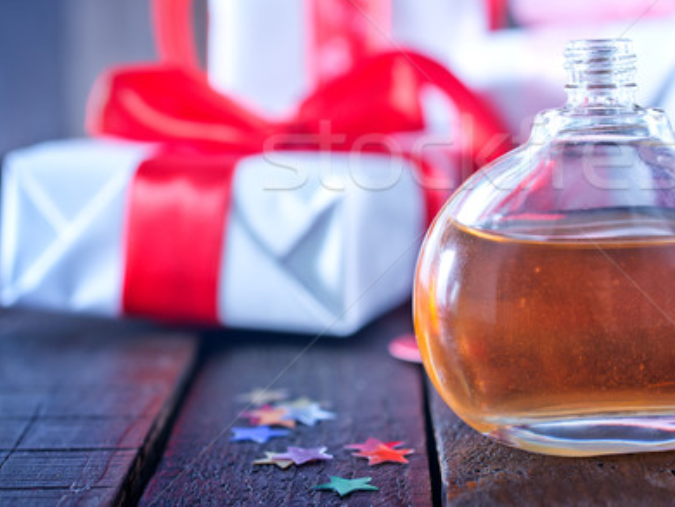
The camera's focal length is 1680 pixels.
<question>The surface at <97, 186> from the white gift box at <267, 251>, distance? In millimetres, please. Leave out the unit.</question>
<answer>52</answer>
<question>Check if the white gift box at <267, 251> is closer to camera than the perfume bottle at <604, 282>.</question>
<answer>No.</answer>
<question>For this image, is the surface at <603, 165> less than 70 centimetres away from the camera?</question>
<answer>Yes.</answer>
